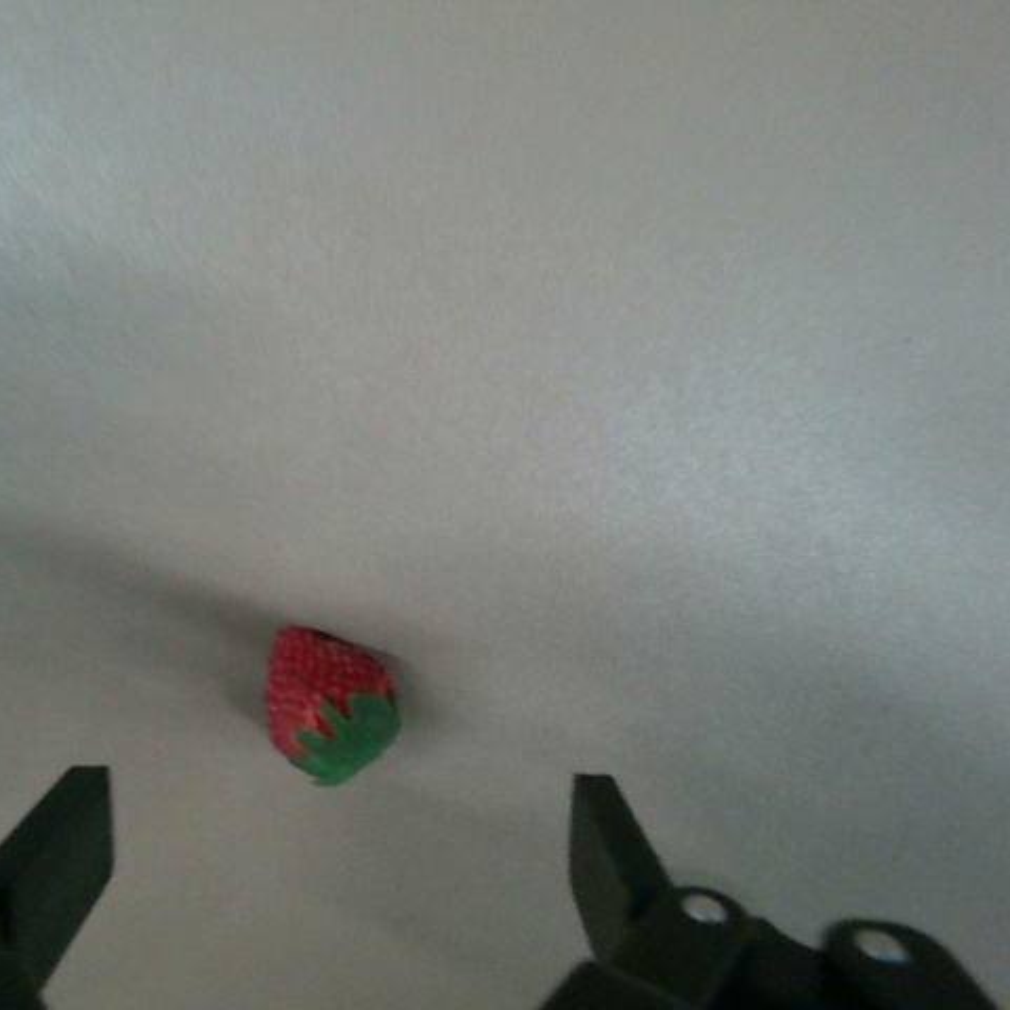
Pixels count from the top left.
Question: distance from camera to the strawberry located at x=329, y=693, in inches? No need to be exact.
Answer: around 8 inches

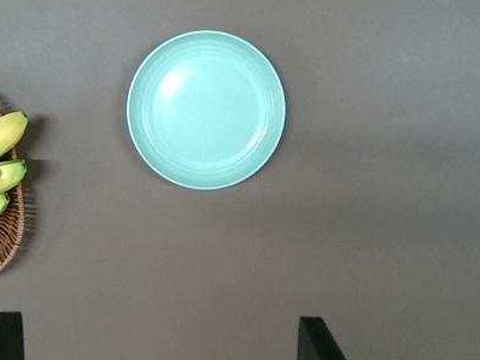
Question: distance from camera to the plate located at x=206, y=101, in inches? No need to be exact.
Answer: around 24 inches

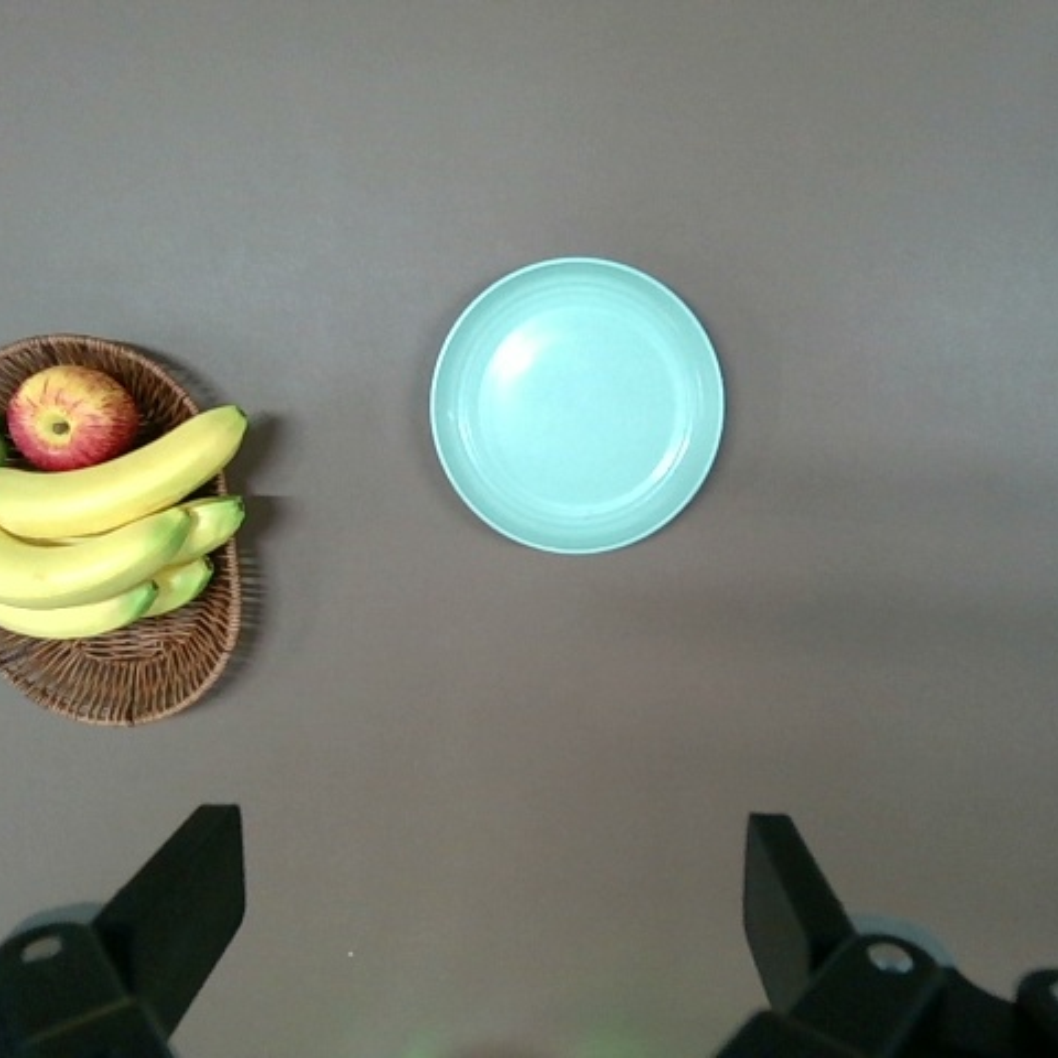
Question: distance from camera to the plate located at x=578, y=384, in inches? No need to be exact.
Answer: around 23 inches

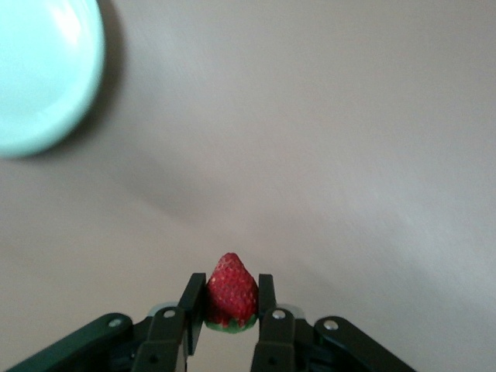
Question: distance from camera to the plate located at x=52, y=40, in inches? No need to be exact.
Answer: around 11 inches

